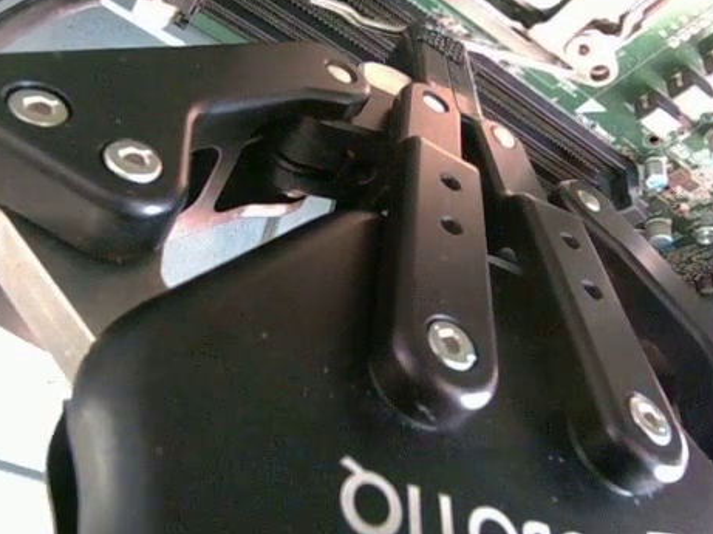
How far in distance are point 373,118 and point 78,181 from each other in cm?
5.6

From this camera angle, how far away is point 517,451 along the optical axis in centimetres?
6.4

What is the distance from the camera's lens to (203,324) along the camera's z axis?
0.060 metres

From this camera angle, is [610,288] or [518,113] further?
[518,113]

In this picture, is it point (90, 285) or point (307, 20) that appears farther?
point (307, 20)

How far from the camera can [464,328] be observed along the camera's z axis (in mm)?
67

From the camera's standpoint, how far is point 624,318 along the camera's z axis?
8.1 cm

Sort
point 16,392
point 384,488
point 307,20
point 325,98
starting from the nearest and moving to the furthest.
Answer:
point 384,488
point 325,98
point 16,392
point 307,20

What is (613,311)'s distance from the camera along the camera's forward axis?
81 millimetres

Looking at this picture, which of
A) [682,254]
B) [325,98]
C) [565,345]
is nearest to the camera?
[565,345]

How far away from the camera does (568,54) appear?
0.501 feet

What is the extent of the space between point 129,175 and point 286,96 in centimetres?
3.4

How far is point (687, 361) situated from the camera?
91 millimetres

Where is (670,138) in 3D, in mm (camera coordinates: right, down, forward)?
(92, -38, 178)

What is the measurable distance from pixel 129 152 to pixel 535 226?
2.26 inches

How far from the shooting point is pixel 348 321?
68 millimetres

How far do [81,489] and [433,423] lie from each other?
3.2 centimetres

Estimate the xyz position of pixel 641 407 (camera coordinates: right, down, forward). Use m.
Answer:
(0.031, 0.016, 0.068)

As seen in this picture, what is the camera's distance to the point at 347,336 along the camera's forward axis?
66 millimetres

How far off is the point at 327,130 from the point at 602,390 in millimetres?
58

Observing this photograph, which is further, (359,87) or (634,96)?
(634,96)

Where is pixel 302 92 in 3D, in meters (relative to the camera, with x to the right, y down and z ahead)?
(-0.008, -0.027, 0.095)
